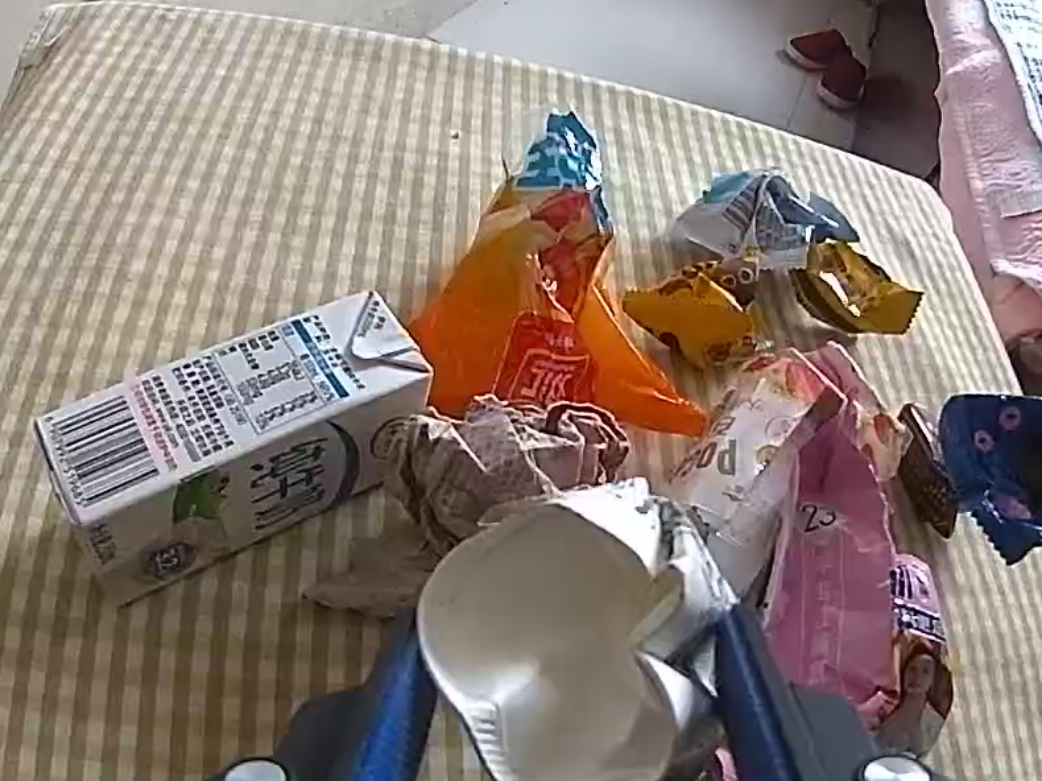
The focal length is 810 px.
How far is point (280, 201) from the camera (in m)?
0.31
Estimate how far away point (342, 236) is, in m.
0.32
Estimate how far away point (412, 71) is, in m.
0.39
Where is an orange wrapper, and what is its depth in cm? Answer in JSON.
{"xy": [545, 344], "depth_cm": 28.1}
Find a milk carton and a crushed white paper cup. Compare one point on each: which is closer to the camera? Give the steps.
Milk carton: pixel (226, 438), depth ≈ 19.6 cm
Crushed white paper cup: pixel (571, 662), depth ≈ 10.8 cm
Comparison: 10.8 < 19.6
Closer to the camera: crushed white paper cup
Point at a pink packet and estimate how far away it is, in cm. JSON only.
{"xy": [848, 569], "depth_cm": 25.2}
